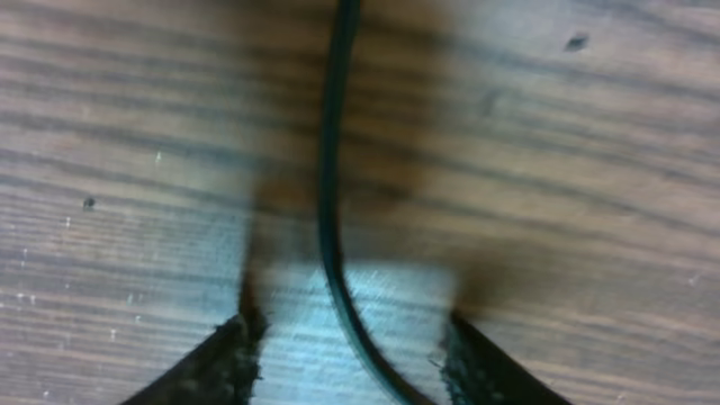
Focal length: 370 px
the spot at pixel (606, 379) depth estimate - 4.1 in
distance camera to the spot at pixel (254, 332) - 3.5 in
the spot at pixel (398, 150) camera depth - 3.0 in
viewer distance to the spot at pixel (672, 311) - 3.7 in
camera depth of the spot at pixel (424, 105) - 2.8 in
